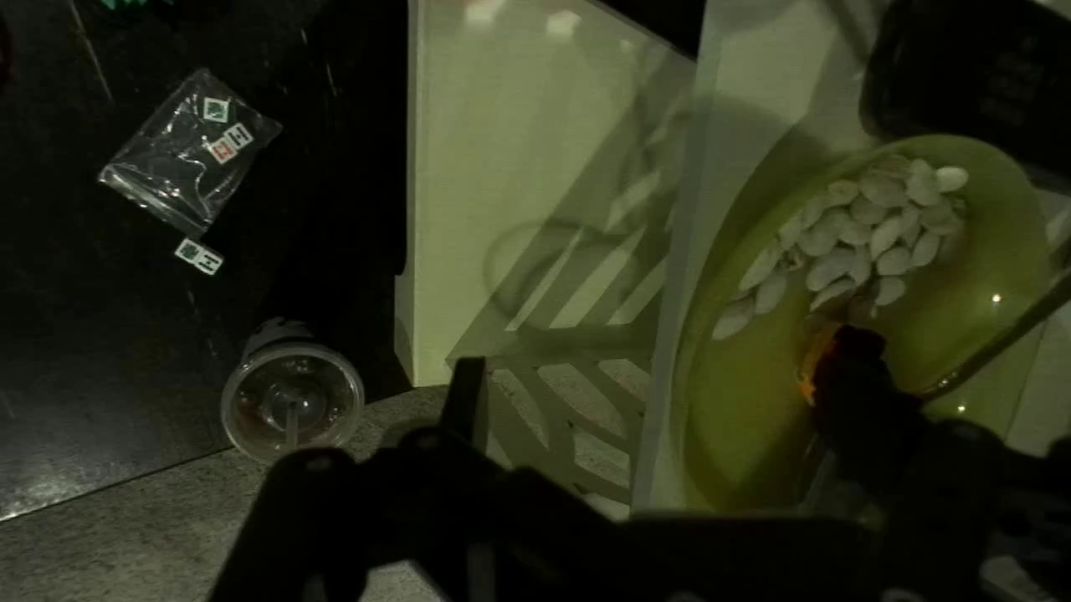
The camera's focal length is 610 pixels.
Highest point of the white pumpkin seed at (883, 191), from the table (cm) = 42.7
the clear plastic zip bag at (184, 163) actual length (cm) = 11.6
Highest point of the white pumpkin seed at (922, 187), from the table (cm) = 42.7
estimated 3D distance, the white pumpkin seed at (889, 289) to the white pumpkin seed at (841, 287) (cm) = 2.7
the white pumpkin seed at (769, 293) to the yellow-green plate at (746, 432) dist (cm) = 5.8
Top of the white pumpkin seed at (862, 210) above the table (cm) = 42.7
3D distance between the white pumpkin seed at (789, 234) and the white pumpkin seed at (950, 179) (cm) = 7.7
